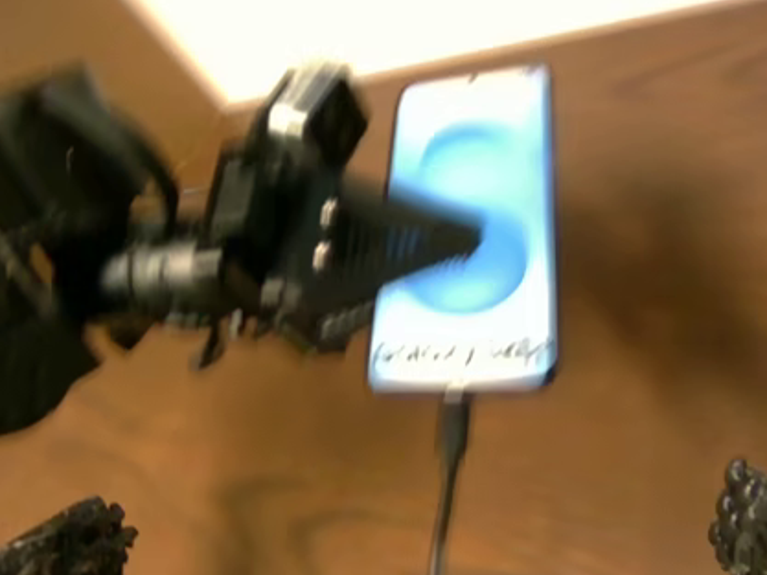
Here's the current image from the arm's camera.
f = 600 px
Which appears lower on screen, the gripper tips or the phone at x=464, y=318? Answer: the gripper tips
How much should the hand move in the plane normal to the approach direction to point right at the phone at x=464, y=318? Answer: 25 millimetres right; 28 millimetres down
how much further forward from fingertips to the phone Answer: 143 millimetres
